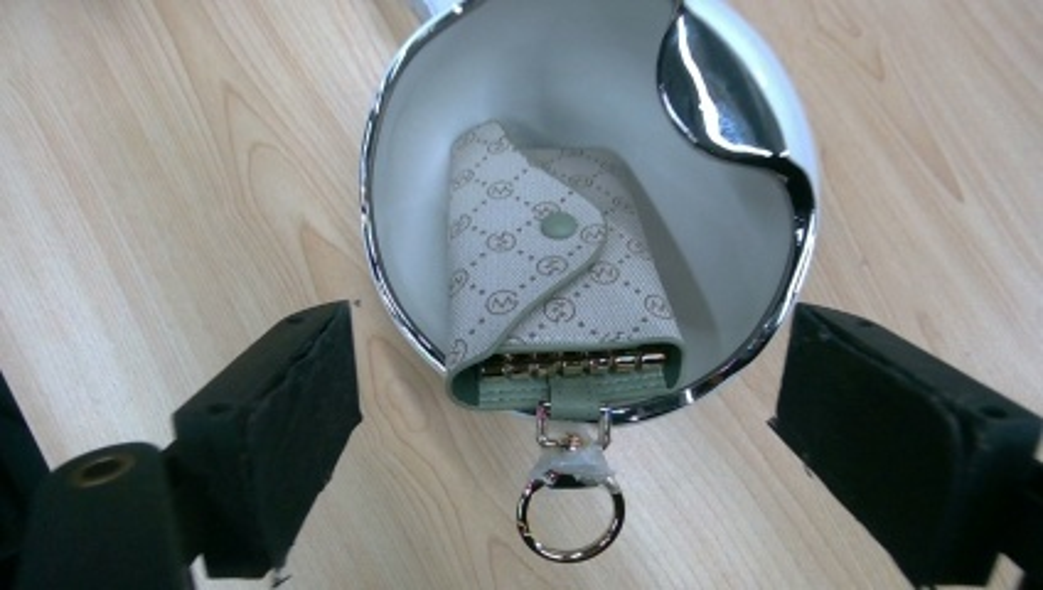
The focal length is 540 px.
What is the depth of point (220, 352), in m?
0.220
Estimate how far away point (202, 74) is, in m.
0.234
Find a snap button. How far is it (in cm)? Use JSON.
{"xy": [559, 227], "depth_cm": 15.6}
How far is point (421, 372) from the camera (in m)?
0.227
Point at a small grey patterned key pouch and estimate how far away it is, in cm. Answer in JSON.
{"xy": [567, 335], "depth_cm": 13.6}
